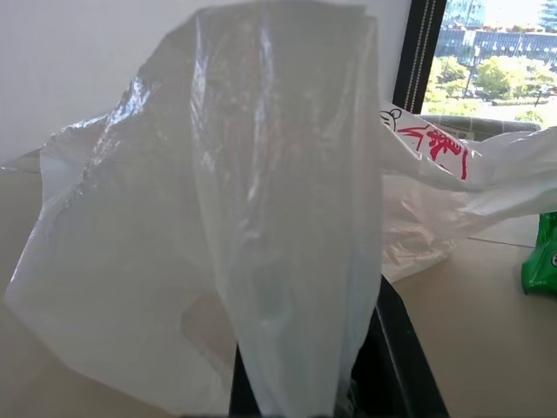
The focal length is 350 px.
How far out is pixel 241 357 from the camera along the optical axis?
0.069 metres

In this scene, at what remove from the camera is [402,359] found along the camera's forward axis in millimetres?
60

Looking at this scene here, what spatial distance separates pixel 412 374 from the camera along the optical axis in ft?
0.190

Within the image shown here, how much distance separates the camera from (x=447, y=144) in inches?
7.85

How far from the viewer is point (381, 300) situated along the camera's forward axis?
0.231ft

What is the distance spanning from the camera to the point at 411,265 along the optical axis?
0.202m

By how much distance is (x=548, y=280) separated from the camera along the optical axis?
0.195m

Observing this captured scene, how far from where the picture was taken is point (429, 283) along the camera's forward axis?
7.92 inches

